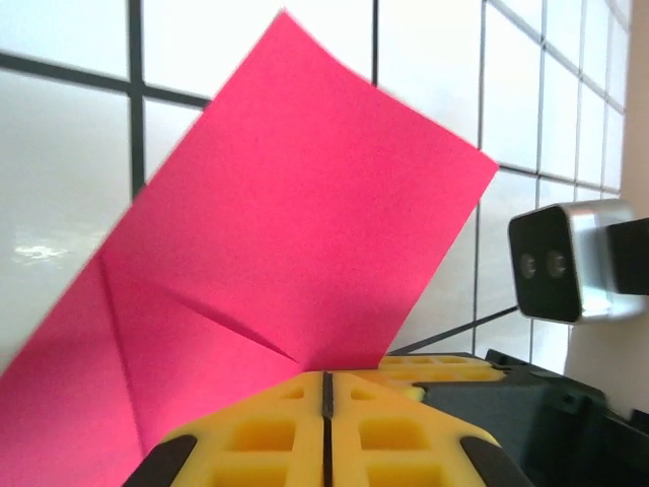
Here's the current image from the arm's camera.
Seen from the camera, the white tiled tabletop near [61, 131] lies at a depth of 9.7cm.
The straight-line distance between pixel [242, 180] and pixel [476, 114] is 17.0cm.
The camera is separated from pixel [621, 453] by 11.3cm.
